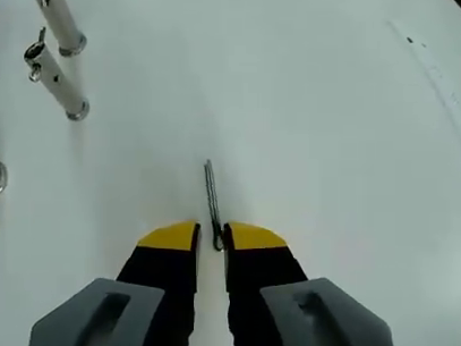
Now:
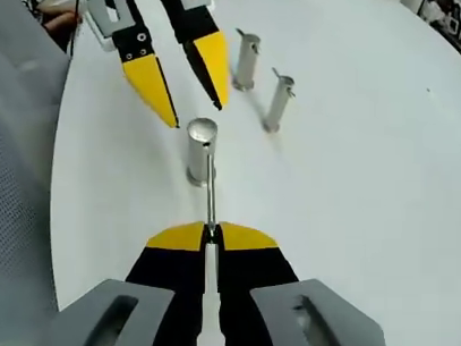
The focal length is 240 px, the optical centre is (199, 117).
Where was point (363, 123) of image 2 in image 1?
[259, 92]
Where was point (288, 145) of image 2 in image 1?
[93, 138]
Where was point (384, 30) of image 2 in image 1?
out of view
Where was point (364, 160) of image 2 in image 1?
[236, 168]
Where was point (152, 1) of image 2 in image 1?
out of view
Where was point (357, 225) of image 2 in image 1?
hidden
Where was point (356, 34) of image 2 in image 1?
out of view
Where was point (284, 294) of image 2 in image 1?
on the gripper
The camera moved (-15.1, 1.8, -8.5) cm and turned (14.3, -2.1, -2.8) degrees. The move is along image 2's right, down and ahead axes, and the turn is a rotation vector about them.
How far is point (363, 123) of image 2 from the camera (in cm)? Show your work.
In image 1: (259, 92)
Lens distortion: too large to triangulate
Estimated depth: about 24.3 cm
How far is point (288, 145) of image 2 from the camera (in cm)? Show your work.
In image 1: (93, 138)
Lens distortion: too large to triangulate
Estimated depth: about 22.4 cm
